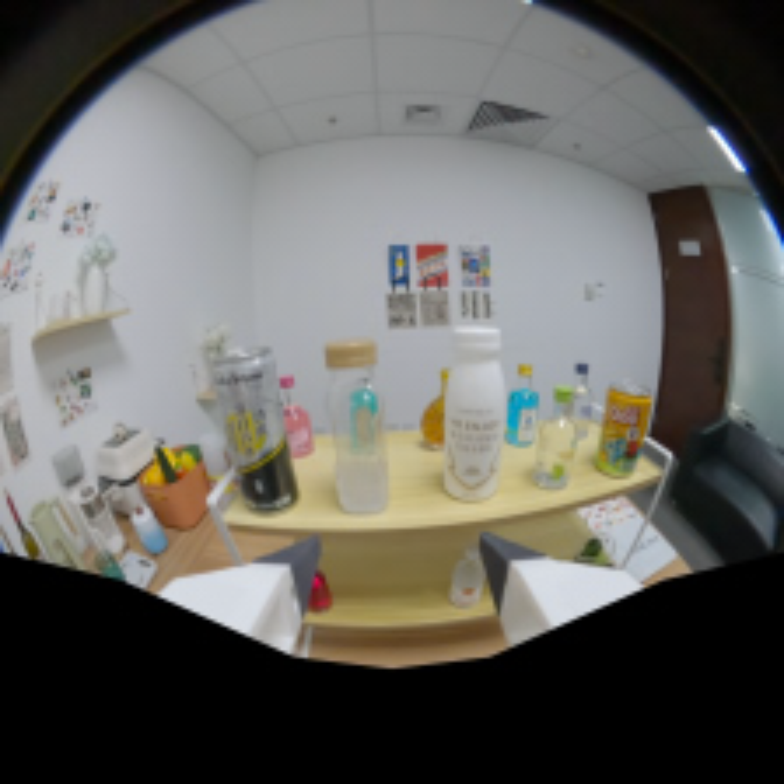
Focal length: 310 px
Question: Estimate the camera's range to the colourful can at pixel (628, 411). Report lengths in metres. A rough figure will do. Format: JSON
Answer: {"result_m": 0.23}

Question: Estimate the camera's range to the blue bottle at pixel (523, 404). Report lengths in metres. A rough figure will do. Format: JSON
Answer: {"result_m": 0.34}

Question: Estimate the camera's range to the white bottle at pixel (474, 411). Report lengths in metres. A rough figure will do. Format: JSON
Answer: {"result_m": 0.23}

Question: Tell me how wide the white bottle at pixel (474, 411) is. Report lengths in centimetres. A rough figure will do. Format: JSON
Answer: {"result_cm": 5}

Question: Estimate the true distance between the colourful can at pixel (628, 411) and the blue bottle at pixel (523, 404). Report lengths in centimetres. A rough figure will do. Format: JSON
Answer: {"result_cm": 13}

